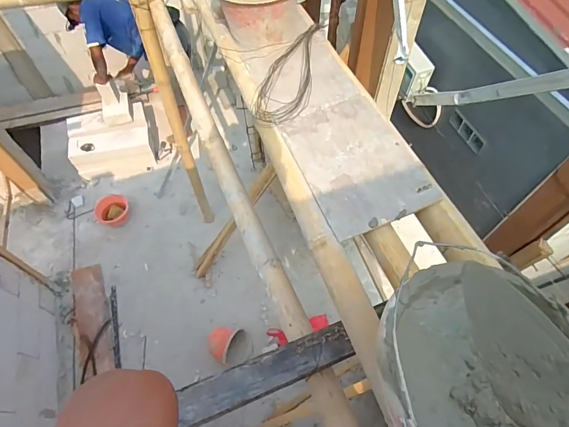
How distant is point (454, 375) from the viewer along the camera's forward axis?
42.3cm

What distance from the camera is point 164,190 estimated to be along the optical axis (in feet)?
8.572

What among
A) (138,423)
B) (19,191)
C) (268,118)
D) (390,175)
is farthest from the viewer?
(19,191)

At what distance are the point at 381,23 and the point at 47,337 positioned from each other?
7.346ft

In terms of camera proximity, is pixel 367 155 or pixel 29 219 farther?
pixel 29 219

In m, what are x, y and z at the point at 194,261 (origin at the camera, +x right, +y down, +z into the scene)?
(-0.617, 0.330, 2.522)

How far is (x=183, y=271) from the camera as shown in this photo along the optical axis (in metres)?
2.451

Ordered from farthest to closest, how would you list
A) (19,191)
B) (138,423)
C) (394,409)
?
(19,191), (394,409), (138,423)

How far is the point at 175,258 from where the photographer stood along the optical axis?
2.496 metres

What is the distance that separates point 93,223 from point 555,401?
8.847 feet

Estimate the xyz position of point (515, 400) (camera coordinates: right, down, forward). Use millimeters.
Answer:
(211, 171, 335)

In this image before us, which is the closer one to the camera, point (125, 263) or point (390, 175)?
point (390, 175)

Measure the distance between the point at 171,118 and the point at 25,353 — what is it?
54.04 inches

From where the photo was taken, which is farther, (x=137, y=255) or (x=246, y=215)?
(x=137, y=255)

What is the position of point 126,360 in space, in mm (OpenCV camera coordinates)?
(-906, 843, 2105)

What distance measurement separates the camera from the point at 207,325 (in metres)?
2.245

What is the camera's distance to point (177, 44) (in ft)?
3.908

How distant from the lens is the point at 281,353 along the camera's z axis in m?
0.664

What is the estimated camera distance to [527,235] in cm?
79.2

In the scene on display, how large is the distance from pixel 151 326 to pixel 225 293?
484 millimetres

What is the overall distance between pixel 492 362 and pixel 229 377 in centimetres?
45.5

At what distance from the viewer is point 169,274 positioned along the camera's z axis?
2.435m

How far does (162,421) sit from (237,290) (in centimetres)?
204.6
